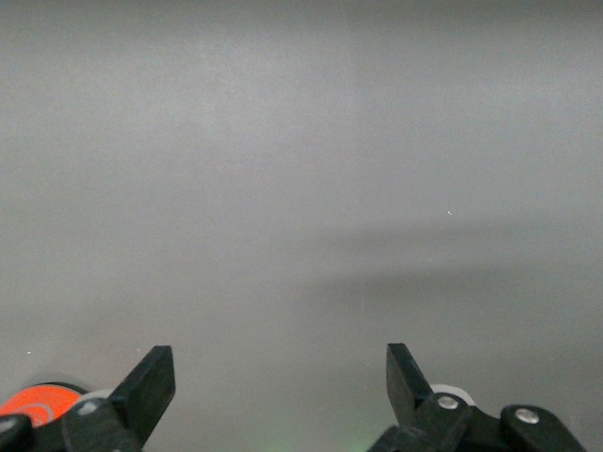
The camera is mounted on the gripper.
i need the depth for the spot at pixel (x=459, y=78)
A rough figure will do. I'd estimate 51 cm.
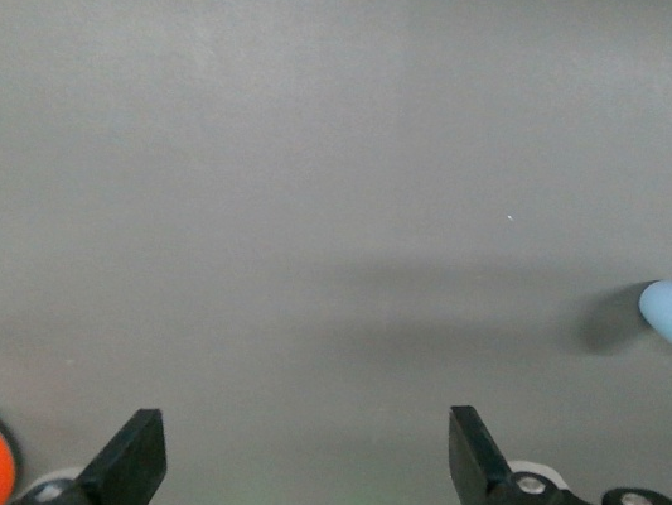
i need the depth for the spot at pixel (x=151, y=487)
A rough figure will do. I'd estimate 14 cm.
